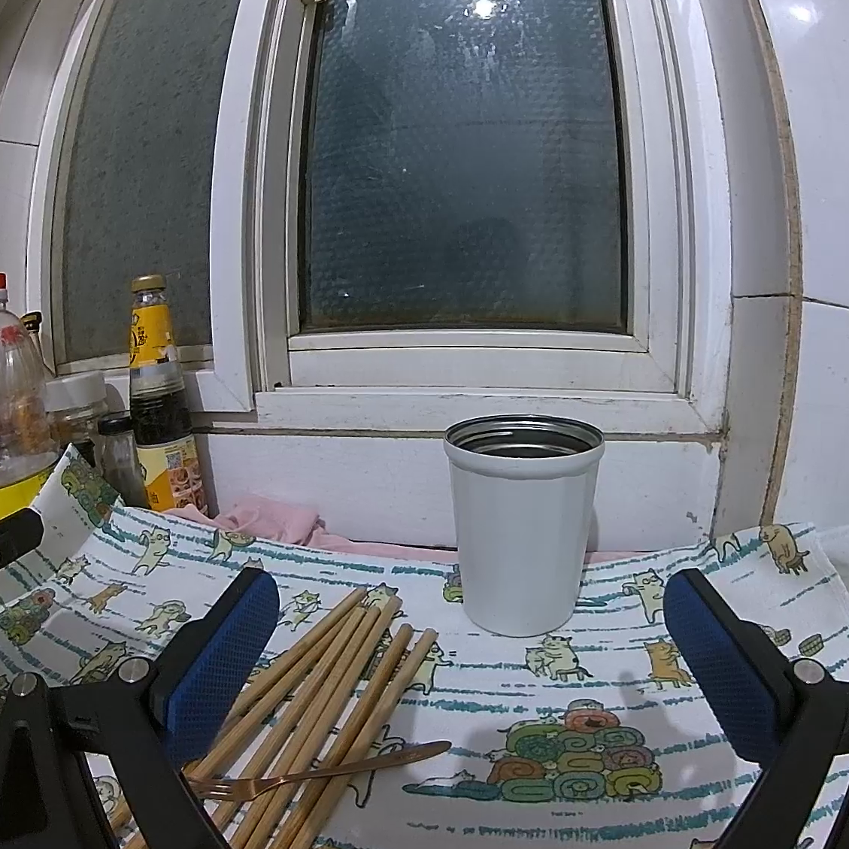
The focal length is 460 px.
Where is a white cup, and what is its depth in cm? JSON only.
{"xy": [524, 475], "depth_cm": 22.2}
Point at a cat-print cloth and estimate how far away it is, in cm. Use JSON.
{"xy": [591, 777], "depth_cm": 15.7}
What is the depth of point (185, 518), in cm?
34.1
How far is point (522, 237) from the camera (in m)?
0.402
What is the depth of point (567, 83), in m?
0.348
